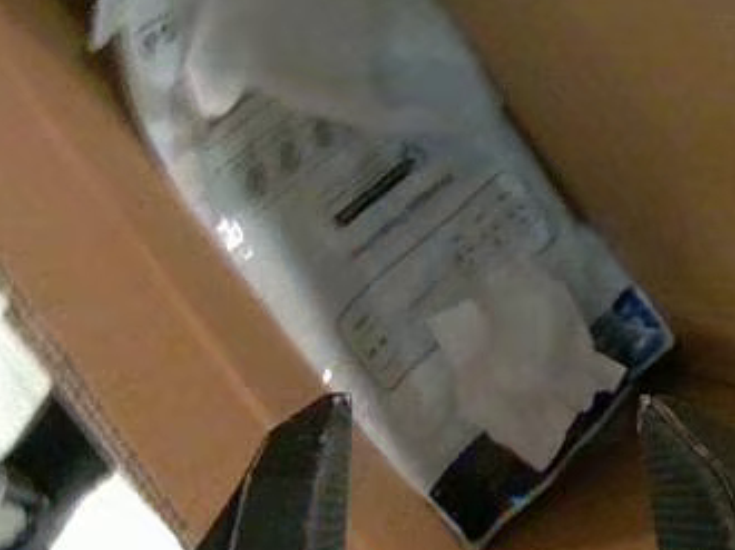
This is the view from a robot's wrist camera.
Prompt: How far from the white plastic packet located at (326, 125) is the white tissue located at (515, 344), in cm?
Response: 13.1

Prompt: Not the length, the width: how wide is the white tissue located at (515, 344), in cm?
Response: 7.1

